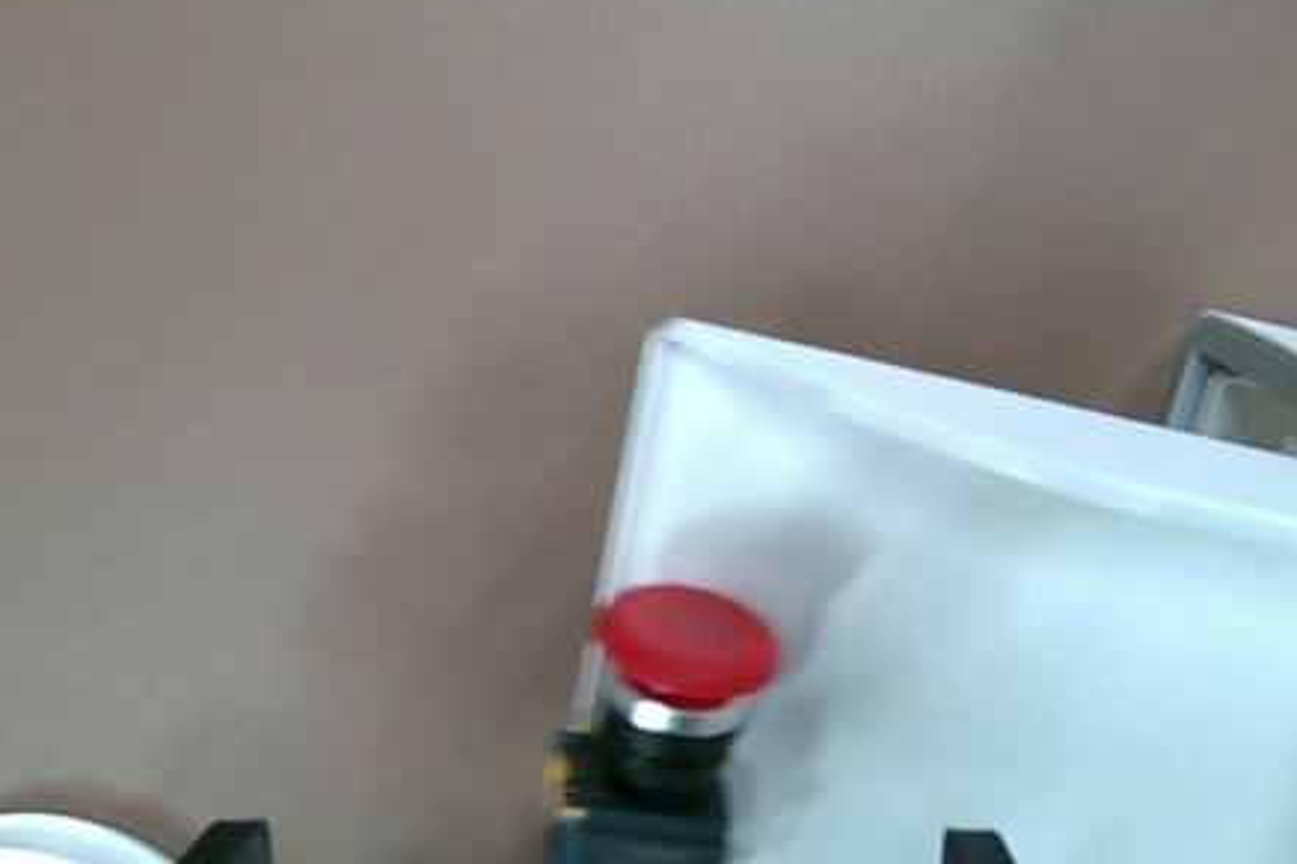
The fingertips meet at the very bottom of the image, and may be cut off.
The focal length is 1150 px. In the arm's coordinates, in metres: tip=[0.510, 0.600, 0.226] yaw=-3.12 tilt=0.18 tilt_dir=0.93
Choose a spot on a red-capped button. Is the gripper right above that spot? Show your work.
Red-capped button: pixel (690, 645)
Where the gripper would land: (677, 639)
Offset right in the picture ≈ 0.003 m
Offset up in the picture ≈ -0.001 m
Picture right, in the arm's axes = (cos(yaw), sin(yaw)) = (cos(-3.12), sin(-3.12)) = (-1.000, -0.022)
Picture up, in the arm's axes = (-sin(yaw), cos(yaw)) = (0.022, -1.000)
Move = offset right × picture right + offset up × picture up = 0.003 × (-1.000, -0.022) + (-0.001) × (0.022, -1.000) = (-0.003, 0.001) m
New position = tip + move = (0.510, 0.600) + (-0.003, 0.001) = (0.507, 0.601) m
Distance to move = √((-0.003)² + 0.001²) = 0.003 m
Lined up (within 0.02 m)? 0.003 < 0.02, so yes
